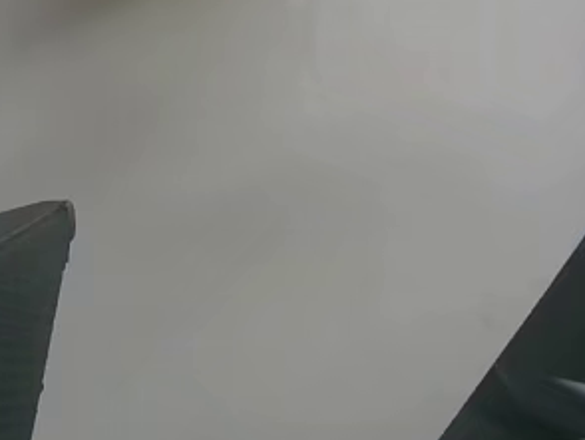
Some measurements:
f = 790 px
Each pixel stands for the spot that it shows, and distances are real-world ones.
The distance of pixel <28, 383> from pixel <452, 82> is about 15.7 cm.
Pixel <470, 301> is at a depth of 20.5 cm.
Of pixel <28, 383> and pixel <450, 337>, the shallower in depth is pixel <28, 383>.
Looking through the camera, pixel <470, 347> is about 20.2 cm away.
The distance between the camera and pixel <400, 429> comes out to 19.7 cm.
Seen from the camera, pixel <452, 82> lies at a depth of 21.3 cm.
The distance from the camera to pixel <339, 28> is 21.2 cm.
